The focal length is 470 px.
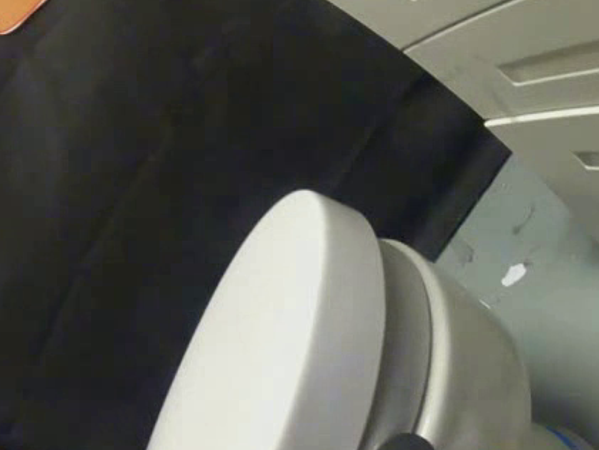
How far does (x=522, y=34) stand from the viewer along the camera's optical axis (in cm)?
27.5

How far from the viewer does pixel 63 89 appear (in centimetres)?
83.3

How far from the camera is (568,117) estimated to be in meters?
0.330

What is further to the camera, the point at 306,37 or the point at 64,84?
the point at 306,37

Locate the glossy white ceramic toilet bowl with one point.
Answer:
(463,389)

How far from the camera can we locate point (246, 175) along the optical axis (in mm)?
950

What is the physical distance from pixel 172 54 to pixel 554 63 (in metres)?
0.792

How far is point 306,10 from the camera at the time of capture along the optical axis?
0.936m

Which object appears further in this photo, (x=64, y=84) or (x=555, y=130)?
(x=64, y=84)

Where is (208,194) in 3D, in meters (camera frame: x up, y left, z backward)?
(0.074, 0.185, -0.934)

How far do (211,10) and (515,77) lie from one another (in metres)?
0.770

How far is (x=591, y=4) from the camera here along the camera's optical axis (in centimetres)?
20.0

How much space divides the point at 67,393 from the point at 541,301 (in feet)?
3.252

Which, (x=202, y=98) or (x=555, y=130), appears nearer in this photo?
(x=555, y=130)

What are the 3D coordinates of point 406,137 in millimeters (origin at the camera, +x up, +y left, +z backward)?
(232, -234, -1020)

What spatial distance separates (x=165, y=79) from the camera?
0.886m

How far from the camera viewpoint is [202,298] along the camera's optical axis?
3.136 ft

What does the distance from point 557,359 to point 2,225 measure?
1.030 metres
